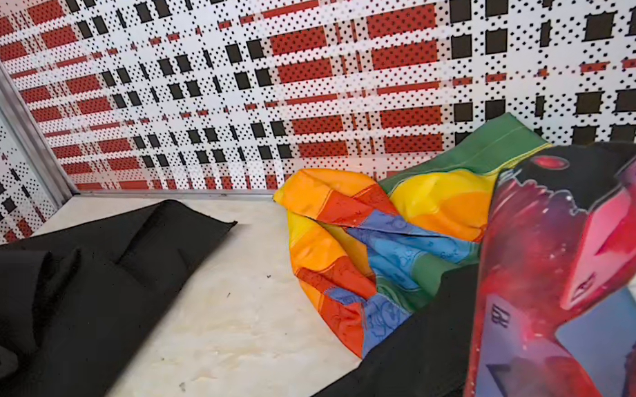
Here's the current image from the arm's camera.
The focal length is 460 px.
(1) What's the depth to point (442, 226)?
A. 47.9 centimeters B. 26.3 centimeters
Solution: A.
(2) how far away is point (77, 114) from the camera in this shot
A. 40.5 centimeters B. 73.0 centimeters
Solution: B.
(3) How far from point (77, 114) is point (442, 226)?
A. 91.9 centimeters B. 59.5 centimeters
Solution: B.
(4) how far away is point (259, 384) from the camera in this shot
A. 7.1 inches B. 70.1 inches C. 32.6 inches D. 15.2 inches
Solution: D.
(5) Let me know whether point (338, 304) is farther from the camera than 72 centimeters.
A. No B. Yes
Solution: A.
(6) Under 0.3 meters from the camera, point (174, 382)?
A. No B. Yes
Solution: A.
